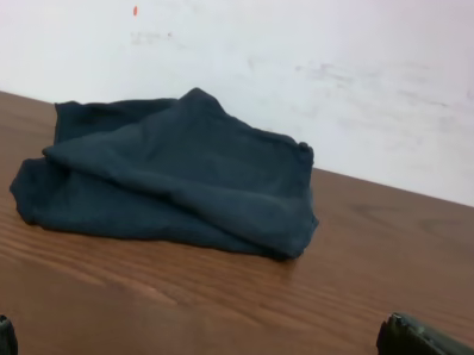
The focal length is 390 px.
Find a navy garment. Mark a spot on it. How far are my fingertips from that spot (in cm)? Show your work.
Where the fingertips would meet: at (194, 335), depth ≈ 9.5 cm
Navy garment: at (150, 185), depth ≈ 37.0 cm
Ahead = object depth - fingertip depth = 37.0 - 9.5 = 27.5 cm
Right of the fingertips ≈ -4.5 cm
Down from the fingertips ≈ -4.7 cm
Total distance = √(ahead² + right² + down²) = √(27.5² + (-4.5)² + (-4.7)²) = 28.3 cm
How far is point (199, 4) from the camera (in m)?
0.52
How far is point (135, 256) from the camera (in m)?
0.36
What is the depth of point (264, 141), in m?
0.50
